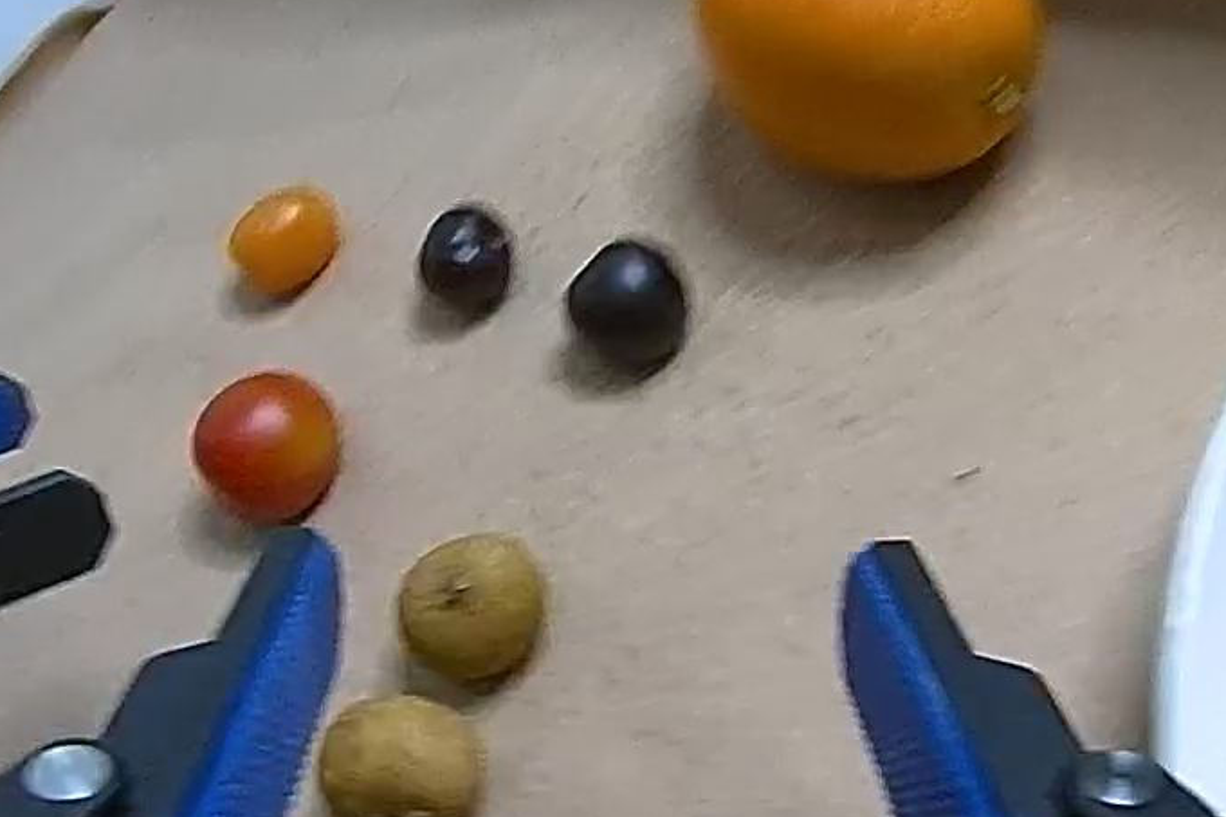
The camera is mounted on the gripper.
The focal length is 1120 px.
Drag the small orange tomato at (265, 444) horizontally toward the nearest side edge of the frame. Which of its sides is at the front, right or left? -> left
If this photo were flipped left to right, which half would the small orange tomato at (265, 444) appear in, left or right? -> right
